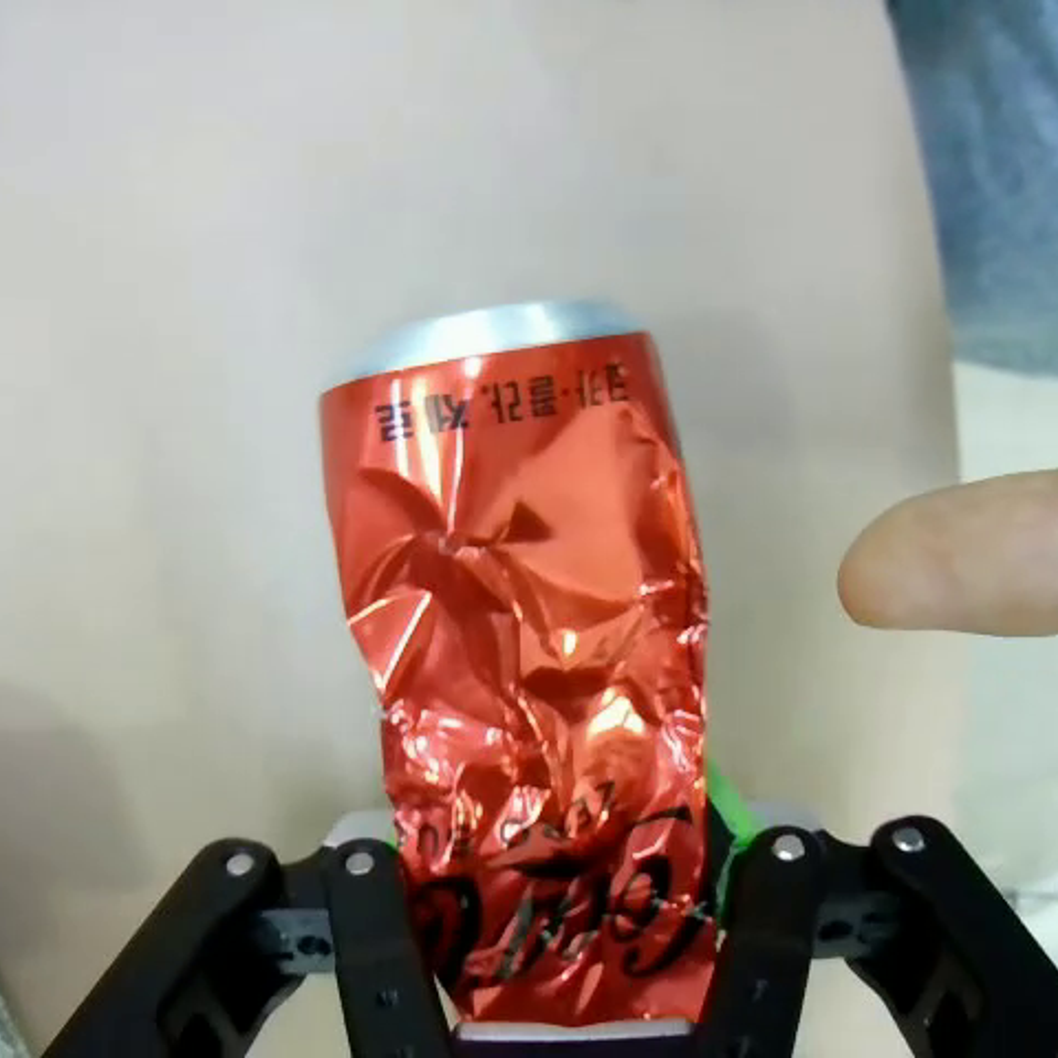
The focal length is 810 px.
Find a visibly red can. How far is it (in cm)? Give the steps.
Pixel: (516, 538)
Edge pixels: (383, 699), (704, 644)
Span in the image = sqrt((704 - 383)^2 + (699 - 644)^2) = 326 px
Real span ≈ 4.2 cm
Distance from the camera = focal length * real span / span in the image = 810 * 4.2 / 326 = 10.4 cm
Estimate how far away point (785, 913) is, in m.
0.085
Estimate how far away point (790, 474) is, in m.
0.152
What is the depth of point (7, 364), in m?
0.135
